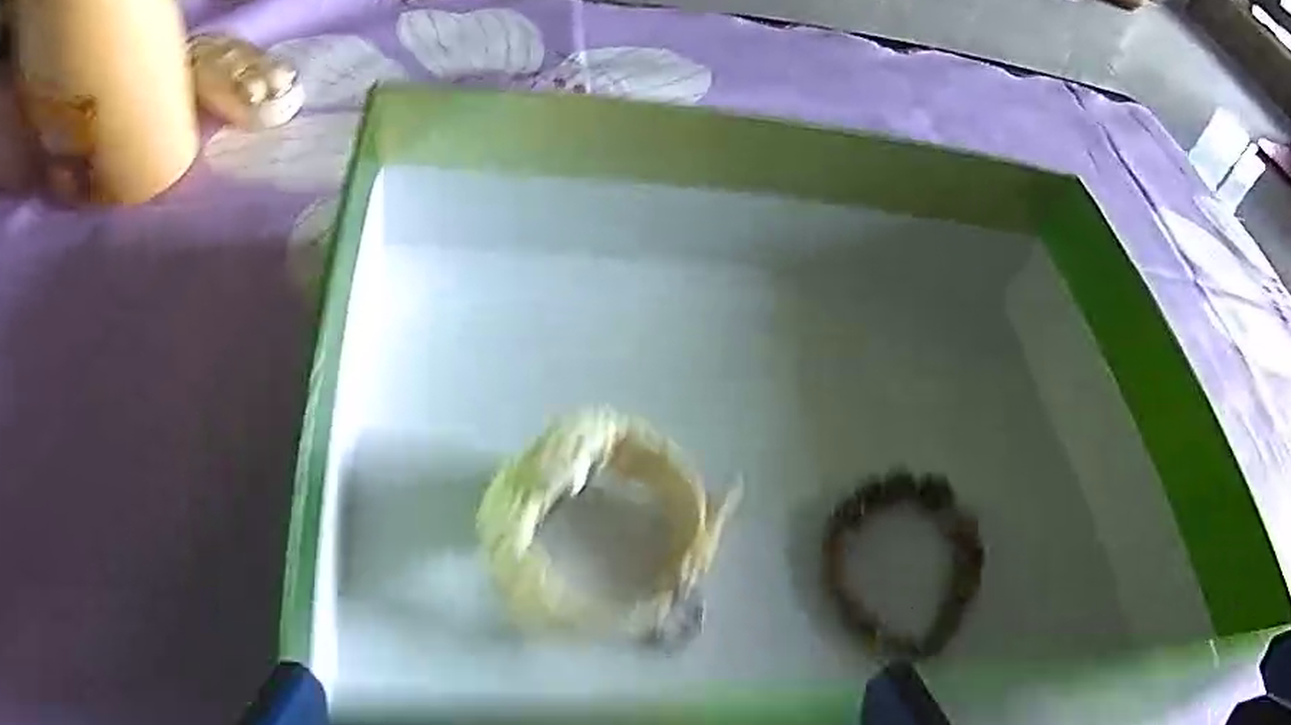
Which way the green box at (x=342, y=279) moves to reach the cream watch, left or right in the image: right.
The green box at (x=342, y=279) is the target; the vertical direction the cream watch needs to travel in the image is up.
